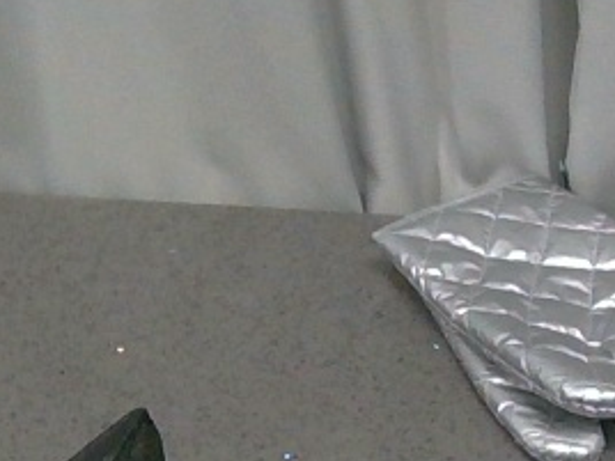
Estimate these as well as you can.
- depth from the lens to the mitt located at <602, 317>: 534 mm
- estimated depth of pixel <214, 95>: 689 mm
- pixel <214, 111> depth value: 697 mm
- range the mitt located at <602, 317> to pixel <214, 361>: 237 mm
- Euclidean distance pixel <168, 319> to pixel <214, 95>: 177 mm
